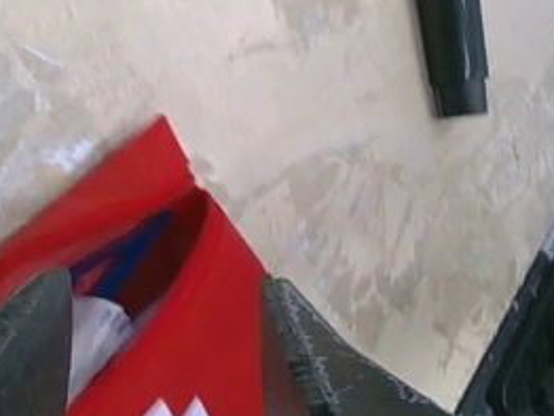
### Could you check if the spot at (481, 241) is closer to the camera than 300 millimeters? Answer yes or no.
no

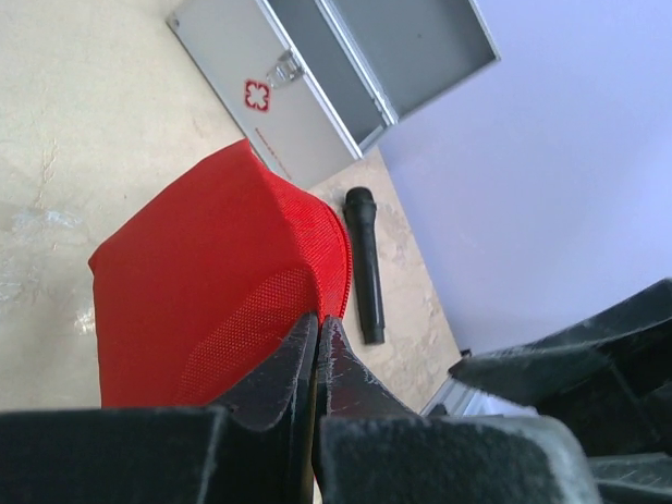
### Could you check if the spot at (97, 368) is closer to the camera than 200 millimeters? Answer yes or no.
no

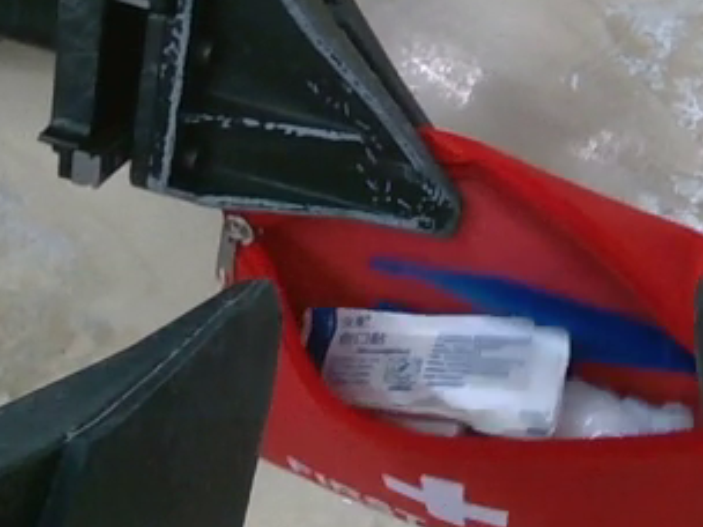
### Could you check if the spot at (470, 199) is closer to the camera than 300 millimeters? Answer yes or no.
yes

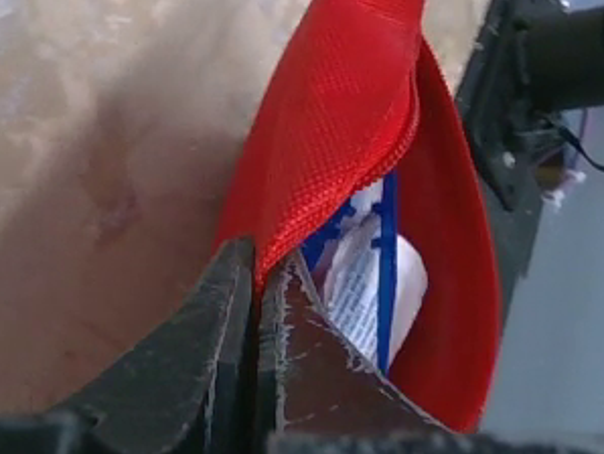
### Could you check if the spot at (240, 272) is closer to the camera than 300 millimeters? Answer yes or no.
yes

